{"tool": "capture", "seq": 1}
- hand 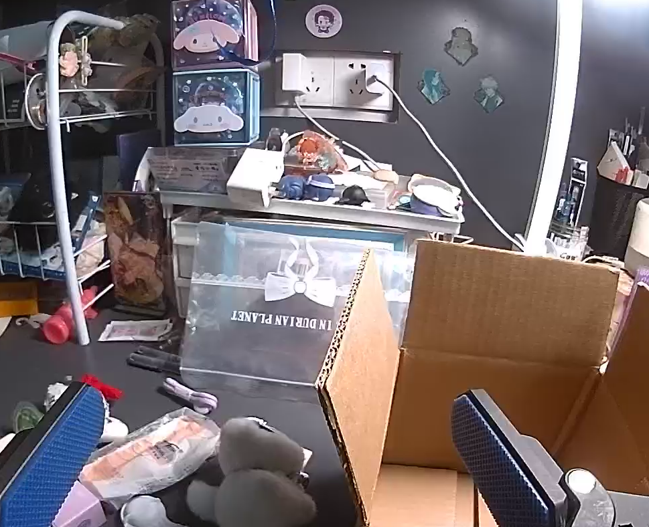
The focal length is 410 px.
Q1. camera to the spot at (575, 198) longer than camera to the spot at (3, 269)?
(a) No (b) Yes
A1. (b)

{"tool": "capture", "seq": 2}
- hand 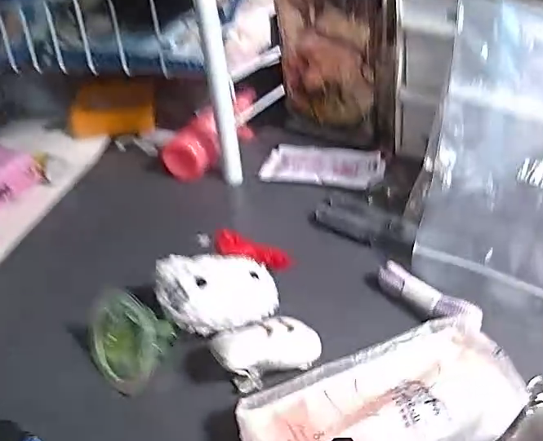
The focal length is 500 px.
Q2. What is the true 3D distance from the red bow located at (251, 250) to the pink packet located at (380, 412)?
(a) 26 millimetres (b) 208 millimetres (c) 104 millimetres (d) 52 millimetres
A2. (c)

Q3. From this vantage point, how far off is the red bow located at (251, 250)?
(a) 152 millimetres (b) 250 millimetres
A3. (b)

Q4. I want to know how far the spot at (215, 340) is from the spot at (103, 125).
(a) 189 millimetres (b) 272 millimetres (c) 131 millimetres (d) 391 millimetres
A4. (b)

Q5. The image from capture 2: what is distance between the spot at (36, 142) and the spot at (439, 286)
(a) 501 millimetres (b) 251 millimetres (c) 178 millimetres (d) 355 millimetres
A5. (d)

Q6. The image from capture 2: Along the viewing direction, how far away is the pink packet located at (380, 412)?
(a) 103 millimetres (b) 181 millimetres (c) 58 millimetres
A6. (b)

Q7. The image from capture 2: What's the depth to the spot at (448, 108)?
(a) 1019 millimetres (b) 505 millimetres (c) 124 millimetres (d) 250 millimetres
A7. (d)

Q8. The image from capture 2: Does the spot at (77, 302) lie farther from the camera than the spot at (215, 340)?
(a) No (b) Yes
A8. (b)

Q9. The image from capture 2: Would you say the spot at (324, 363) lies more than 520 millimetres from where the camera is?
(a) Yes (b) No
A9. (b)

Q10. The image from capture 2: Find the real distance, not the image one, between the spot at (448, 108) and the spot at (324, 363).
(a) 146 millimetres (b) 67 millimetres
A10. (a)

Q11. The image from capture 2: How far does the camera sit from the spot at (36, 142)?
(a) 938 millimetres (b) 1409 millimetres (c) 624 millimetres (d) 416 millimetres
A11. (d)

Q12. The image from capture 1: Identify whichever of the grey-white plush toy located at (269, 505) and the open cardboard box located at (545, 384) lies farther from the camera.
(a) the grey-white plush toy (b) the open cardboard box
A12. (b)

